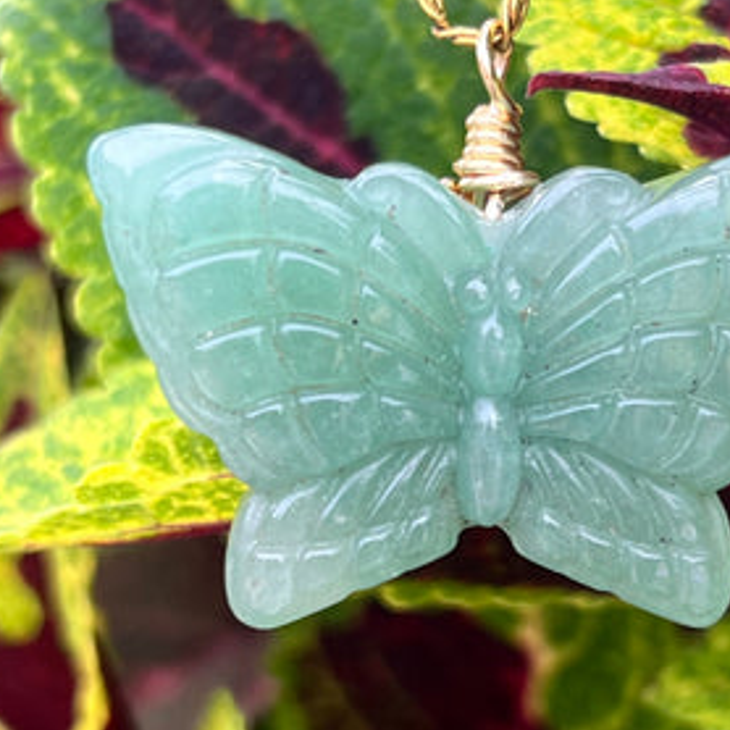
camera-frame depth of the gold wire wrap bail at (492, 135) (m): 0.141
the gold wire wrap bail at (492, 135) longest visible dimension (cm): 1.0
